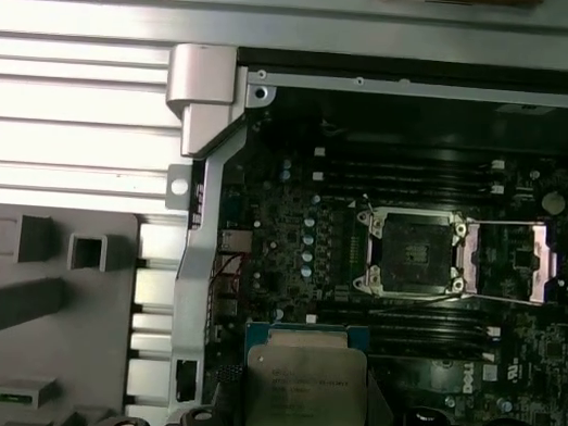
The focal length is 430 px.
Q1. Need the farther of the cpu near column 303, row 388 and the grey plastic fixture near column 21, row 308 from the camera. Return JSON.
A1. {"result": "grey plastic fixture"}

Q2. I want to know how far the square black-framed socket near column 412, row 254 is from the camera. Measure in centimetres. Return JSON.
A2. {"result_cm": 36}

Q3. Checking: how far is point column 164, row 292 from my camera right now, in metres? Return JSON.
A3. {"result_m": 0.38}

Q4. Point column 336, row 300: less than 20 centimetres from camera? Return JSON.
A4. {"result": false}

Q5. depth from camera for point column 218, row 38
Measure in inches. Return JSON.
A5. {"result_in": 15}

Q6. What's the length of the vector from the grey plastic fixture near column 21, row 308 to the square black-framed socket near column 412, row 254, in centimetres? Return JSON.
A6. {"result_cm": 31}

